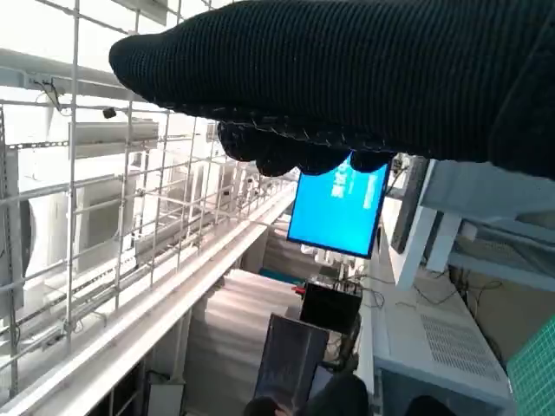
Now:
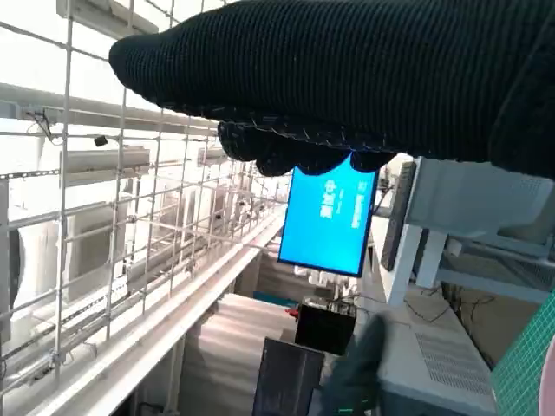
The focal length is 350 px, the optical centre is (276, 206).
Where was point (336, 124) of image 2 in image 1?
on the gripper
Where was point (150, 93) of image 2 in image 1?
on the gripper
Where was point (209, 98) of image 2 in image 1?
on the gripper
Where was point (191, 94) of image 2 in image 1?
on the gripper
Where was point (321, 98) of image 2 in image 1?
on the gripper
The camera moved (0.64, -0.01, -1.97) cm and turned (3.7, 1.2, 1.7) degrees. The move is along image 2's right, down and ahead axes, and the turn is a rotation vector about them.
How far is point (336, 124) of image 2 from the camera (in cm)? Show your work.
Match in image 1: it moves with the camera, so can't triangulate
Estimated depth ~ 6.3 cm
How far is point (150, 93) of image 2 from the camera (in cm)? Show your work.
Match in image 1: it moves with the camera, so can't triangulate
Estimated depth ~ 7.3 cm
